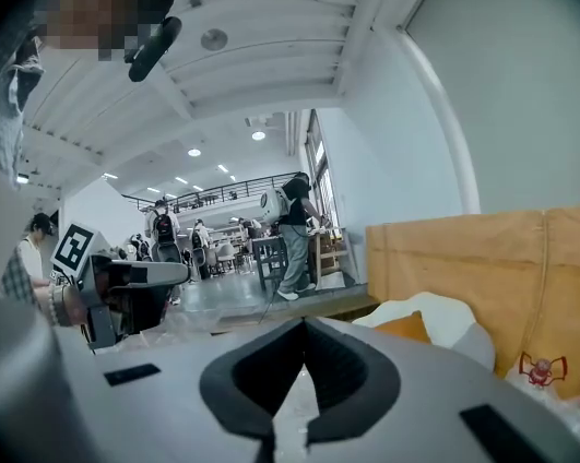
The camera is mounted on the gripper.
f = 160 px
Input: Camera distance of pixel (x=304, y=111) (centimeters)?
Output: Around 434.5 centimeters.
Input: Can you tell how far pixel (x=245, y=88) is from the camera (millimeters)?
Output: 1647 millimeters, roughly.
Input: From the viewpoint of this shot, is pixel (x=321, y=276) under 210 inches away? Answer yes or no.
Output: yes
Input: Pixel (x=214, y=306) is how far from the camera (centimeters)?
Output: About 200.7 centimeters.
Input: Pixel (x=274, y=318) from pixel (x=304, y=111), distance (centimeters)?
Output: They're about 530.1 centimeters apart.
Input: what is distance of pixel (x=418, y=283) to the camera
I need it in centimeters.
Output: Its depth is about 96.5 centimeters.
